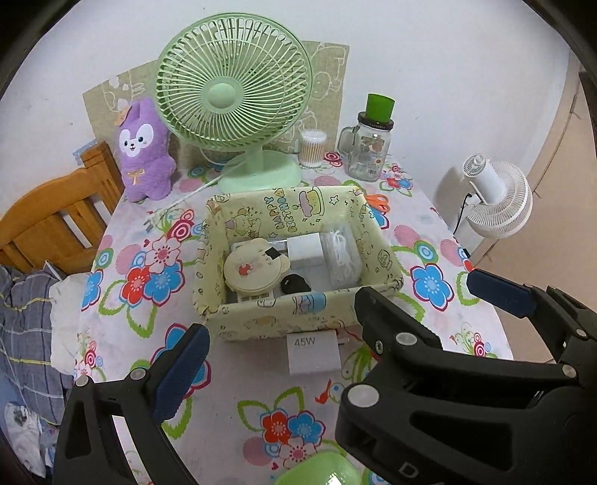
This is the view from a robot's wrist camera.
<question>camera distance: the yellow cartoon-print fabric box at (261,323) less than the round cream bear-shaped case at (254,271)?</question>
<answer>yes</answer>
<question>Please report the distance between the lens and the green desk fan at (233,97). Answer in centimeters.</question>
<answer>21.0 cm</answer>
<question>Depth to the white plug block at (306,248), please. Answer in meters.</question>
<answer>0.299 m</answer>
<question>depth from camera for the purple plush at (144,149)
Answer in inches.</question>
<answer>12.7 in</answer>
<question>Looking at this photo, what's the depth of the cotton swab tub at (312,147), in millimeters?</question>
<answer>436 mm</answer>
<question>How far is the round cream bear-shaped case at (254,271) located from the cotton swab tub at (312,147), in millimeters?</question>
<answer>308 mm</answer>
